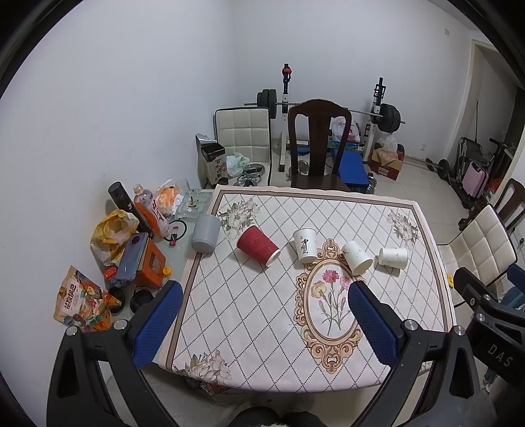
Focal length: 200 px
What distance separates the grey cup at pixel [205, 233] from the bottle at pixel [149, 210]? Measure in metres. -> 0.202
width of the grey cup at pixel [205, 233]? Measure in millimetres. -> 80
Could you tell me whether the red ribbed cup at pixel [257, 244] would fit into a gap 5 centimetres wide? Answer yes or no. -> No
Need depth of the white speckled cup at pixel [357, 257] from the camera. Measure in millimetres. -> 517
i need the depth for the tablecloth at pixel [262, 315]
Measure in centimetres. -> 49.2
